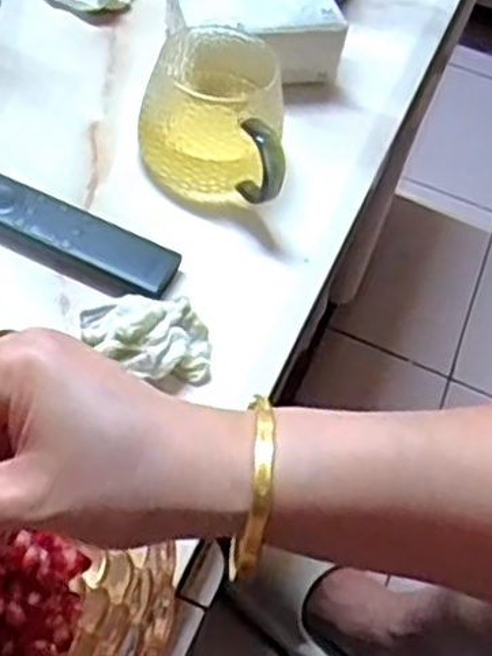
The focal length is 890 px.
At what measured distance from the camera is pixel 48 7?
2.279ft

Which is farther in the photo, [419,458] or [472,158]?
[472,158]

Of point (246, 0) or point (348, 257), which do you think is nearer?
point (246, 0)

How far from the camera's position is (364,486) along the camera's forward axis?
328mm

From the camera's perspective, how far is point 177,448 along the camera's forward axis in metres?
0.314

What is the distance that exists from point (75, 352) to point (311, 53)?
1.321ft

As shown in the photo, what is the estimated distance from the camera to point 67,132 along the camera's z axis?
24.53 inches

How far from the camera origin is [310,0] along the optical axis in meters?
0.626

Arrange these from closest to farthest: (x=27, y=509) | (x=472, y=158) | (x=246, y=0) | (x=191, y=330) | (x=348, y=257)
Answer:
1. (x=27, y=509)
2. (x=191, y=330)
3. (x=246, y=0)
4. (x=348, y=257)
5. (x=472, y=158)

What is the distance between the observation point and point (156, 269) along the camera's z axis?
0.541m

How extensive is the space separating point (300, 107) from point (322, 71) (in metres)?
0.031

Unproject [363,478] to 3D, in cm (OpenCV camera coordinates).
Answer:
(4.1, 5.3, 32.8)

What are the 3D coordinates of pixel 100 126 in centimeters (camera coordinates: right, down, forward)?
(-10.5, -14.5, 62.6)

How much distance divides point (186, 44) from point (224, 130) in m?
0.081

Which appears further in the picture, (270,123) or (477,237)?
(477,237)

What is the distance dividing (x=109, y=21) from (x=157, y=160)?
0.598ft

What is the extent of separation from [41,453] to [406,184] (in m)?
1.067

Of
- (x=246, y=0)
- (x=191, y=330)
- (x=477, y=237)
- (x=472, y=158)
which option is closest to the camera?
(x=191, y=330)

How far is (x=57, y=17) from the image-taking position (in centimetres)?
69.1

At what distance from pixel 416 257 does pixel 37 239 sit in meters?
0.823

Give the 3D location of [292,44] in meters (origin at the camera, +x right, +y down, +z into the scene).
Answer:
(0.034, -0.206, 0.631)

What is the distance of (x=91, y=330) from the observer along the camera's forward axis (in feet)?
1.672

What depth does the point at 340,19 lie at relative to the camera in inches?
24.75
